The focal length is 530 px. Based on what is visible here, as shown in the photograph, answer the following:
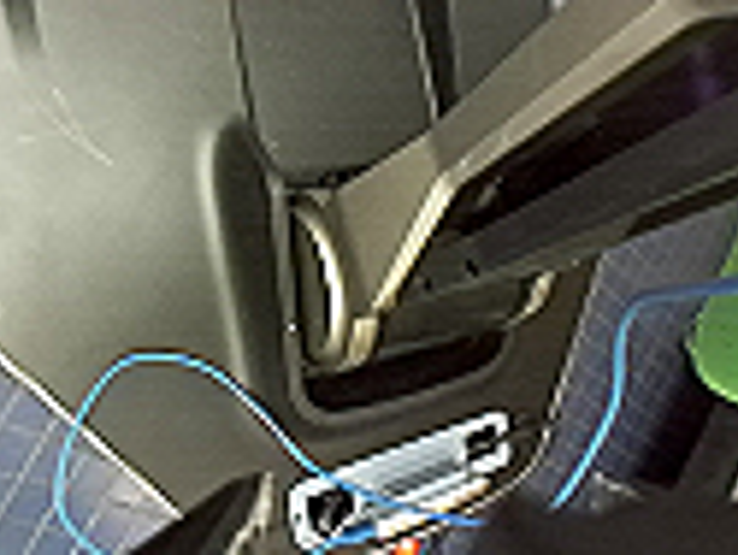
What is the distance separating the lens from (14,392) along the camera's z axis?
1.905 feet

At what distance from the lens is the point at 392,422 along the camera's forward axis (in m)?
0.441

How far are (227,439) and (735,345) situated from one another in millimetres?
342

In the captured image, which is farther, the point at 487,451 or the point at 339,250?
the point at 487,451

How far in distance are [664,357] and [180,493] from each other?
3.837ft

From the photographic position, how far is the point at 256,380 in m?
0.377

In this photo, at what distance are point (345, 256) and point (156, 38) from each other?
7.57 inches

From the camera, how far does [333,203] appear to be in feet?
1.042

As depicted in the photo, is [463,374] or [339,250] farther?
[463,374]

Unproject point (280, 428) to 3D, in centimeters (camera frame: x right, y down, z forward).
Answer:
(-6.6, 11.2, 38.8)

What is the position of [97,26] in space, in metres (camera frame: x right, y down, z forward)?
(-0.170, -0.157, 0.322)

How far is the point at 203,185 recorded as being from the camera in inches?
14.01

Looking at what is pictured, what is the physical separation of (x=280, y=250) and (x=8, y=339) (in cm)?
17.2

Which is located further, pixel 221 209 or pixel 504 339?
pixel 504 339

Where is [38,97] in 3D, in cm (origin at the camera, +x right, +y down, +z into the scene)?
(-19.9, -10.9, 30.8)

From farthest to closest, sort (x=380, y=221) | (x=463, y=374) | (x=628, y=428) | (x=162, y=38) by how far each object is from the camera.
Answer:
1. (x=628, y=428)
2. (x=463, y=374)
3. (x=162, y=38)
4. (x=380, y=221)

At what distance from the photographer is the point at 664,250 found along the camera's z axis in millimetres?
1148

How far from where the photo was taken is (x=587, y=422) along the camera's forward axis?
1.111m

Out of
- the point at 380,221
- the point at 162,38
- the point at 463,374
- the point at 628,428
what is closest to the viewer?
the point at 380,221

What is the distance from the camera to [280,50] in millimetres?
414

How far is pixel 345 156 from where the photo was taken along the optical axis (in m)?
0.439

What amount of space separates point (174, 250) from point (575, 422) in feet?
3.202

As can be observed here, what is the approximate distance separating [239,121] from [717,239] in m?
1.244
